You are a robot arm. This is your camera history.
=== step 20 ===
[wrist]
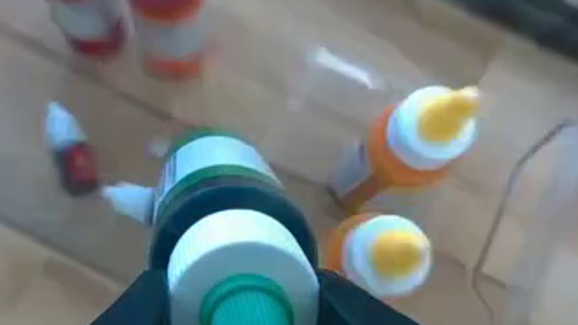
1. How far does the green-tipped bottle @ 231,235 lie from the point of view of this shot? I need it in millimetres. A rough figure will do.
approx. 95 mm
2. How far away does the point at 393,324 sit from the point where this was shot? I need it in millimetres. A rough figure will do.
approx. 83 mm
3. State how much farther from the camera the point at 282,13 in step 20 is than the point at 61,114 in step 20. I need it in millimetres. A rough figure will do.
approx. 45 mm
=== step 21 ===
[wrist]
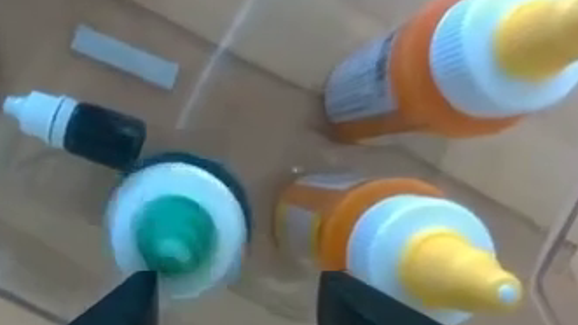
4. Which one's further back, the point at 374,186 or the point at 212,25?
the point at 212,25
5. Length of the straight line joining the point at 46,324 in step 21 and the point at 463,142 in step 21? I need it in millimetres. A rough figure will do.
approx. 171 mm
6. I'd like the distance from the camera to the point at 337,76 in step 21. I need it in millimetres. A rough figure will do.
approx. 204 mm
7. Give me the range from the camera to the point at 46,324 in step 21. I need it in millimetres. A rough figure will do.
approx. 197 mm
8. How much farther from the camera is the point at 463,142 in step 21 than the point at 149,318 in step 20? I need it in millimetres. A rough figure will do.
148 mm
